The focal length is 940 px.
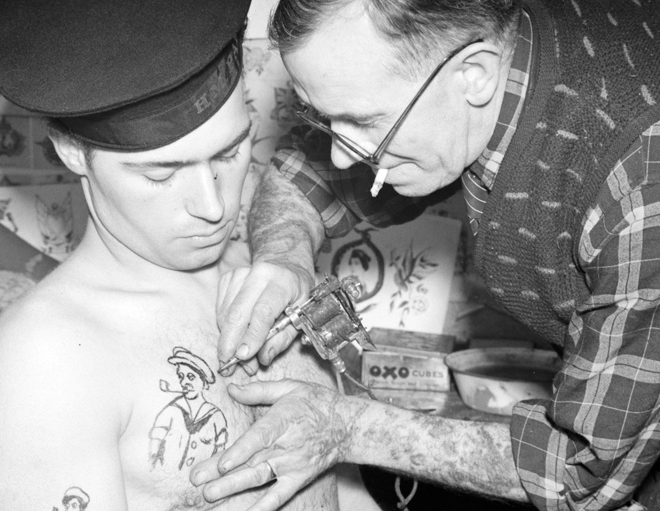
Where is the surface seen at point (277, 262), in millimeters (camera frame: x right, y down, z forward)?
(-87, 11, 1551)

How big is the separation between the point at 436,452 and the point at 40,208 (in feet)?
4.69

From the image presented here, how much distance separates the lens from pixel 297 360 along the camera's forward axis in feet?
5.11

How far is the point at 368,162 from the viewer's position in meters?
1.42

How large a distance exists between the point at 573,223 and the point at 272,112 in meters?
1.18

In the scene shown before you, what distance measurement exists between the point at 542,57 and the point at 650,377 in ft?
1.49

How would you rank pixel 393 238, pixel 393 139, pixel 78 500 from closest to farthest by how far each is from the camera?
pixel 78 500 < pixel 393 139 < pixel 393 238

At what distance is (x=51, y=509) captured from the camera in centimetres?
112

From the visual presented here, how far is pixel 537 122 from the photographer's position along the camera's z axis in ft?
4.39

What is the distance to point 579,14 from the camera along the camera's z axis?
1377 mm

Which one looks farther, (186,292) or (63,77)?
(186,292)

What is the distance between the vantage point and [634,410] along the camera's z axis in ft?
4.14

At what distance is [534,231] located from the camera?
138 cm

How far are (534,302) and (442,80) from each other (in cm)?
39

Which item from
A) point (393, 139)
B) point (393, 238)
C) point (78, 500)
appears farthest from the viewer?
point (393, 238)

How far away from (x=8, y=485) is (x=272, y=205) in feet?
2.70

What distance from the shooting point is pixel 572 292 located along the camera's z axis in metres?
1.40

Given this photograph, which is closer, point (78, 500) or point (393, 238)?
point (78, 500)

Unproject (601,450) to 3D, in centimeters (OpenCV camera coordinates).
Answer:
(35, 26, 130)

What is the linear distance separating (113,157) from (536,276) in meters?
0.64

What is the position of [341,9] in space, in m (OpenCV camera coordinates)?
(0.02, -0.33, 1.26)

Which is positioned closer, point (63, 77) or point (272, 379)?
point (63, 77)

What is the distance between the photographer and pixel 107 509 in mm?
1155
